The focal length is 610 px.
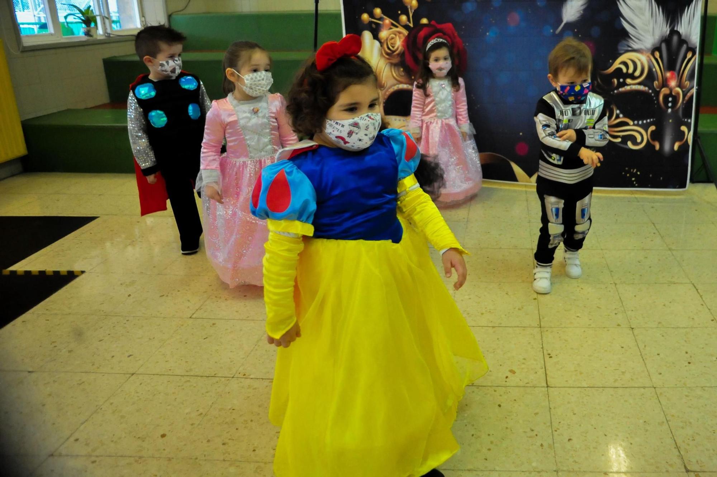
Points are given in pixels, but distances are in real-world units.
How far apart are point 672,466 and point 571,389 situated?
384 mm

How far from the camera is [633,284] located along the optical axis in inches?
104

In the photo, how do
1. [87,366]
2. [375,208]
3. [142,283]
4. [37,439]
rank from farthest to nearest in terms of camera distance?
[142,283], [87,366], [37,439], [375,208]

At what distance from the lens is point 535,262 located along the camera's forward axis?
287 centimetres

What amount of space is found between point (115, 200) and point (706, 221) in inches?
145

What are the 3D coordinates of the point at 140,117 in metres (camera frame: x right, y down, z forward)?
(-1.07, -0.59, 3.00)

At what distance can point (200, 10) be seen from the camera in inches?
279

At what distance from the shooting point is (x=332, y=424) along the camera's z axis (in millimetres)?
1421

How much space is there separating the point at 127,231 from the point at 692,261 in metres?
3.02

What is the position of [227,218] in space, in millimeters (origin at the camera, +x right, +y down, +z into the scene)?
(-590, -92, 2750)

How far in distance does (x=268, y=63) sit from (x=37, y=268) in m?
1.65

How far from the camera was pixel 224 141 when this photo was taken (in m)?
3.12

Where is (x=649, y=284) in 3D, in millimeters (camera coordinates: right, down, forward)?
(1254, 196, 2635)

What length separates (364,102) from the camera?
4.56 feet

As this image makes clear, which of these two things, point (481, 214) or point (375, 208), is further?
point (481, 214)

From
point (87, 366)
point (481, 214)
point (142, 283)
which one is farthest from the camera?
point (481, 214)

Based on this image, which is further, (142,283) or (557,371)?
(142,283)

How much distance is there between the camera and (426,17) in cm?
393

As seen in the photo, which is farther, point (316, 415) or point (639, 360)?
point (639, 360)

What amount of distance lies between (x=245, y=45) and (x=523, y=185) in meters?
2.27

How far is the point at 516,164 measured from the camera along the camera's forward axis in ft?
13.3

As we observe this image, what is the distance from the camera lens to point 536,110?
7.93ft

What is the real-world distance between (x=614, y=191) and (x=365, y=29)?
6.33 ft
